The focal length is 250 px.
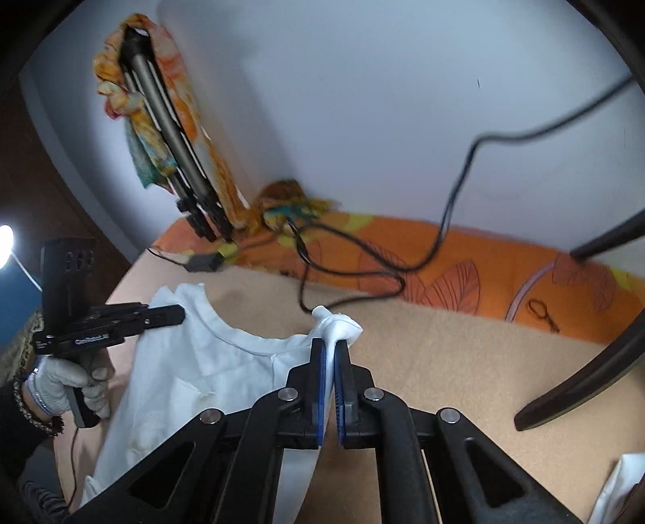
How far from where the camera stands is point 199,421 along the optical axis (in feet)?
0.196

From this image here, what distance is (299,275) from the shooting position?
222 millimetres

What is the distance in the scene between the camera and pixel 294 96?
17.1cm

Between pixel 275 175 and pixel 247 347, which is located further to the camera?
pixel 275 175

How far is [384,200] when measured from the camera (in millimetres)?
224

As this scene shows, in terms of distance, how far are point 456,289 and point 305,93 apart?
0.644 ft

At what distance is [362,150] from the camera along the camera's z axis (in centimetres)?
19.2

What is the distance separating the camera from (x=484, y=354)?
0.124 m

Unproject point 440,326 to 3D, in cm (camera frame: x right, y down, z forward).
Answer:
(7.6, 3.2, 14.8)

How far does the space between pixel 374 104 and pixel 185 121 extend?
0.184 m

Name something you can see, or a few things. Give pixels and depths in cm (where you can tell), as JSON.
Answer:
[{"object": "T-shirt", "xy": [210, 383], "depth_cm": 16.1}, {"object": "tripod leg", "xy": [580, 379]}]

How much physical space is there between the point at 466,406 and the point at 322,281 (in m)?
0.145

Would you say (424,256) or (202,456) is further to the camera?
(424,256)

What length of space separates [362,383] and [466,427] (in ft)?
0.138

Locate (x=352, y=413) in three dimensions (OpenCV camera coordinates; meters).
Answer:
(0.009, 0.043, 0.070)

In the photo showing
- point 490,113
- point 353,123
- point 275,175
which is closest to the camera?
point 490,113

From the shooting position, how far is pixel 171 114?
17.8 cm

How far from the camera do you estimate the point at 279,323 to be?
193 millimetres
